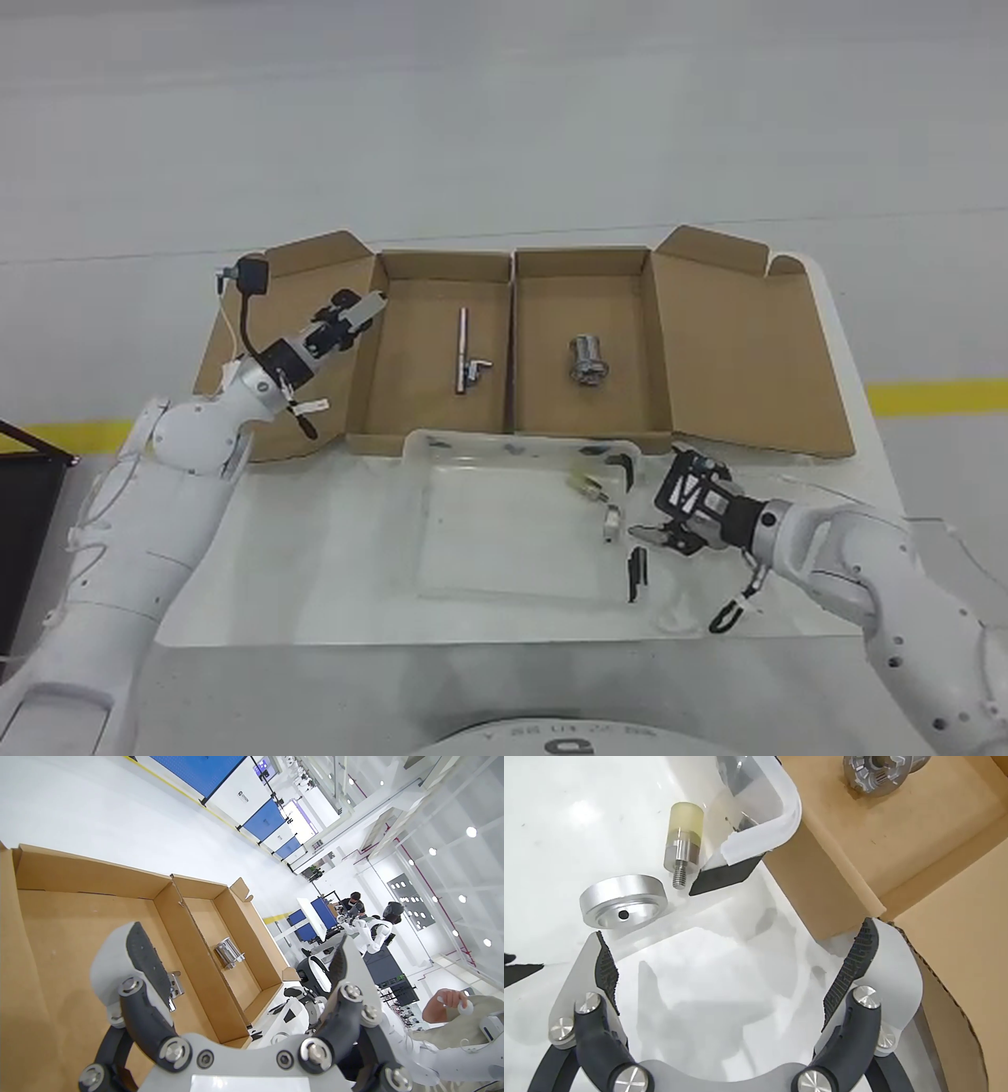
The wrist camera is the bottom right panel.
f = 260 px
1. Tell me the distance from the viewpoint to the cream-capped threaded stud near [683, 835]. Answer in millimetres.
174 mm
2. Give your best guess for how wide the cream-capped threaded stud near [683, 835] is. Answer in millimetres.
24 mm
